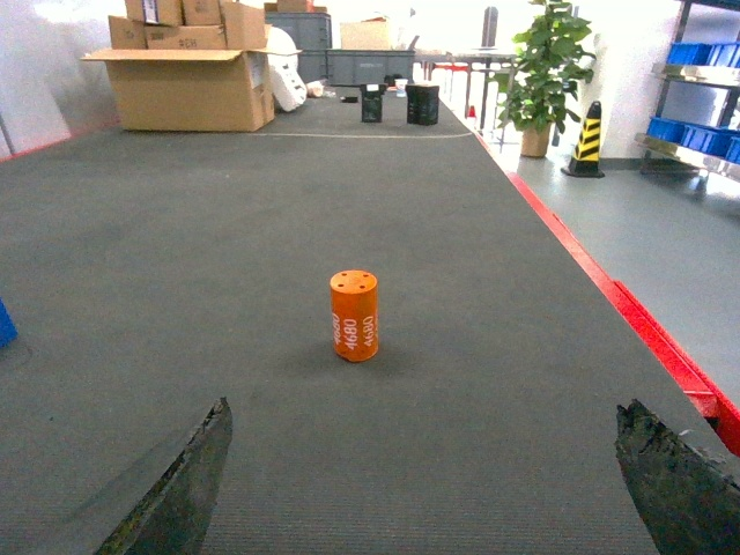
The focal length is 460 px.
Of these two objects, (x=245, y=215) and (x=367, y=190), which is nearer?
(x=245, y=215)

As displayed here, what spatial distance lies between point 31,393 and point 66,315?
140mm

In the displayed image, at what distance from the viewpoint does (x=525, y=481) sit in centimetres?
33.2

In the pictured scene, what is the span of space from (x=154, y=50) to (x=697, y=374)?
1.649 m

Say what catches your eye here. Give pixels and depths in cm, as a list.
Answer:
- orange cap (355, 316): 42.5 cm

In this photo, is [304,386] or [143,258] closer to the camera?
[304,386]

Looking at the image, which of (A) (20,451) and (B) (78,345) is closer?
(A) (20,451)

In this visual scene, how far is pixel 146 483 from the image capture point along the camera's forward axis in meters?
0.077

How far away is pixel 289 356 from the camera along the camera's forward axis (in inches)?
18.03

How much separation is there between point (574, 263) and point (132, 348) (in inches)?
22.49

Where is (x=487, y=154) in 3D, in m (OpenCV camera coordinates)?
(0.299, -0.363, 1.252)

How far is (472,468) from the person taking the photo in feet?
1.117

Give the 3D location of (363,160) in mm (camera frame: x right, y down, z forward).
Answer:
(-35, -331, 1195)

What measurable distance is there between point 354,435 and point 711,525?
0.314 metres

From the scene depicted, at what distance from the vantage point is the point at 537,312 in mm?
535

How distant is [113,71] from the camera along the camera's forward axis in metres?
1.439

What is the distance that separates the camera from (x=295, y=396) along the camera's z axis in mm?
407

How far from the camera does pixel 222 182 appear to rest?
1.014 metres
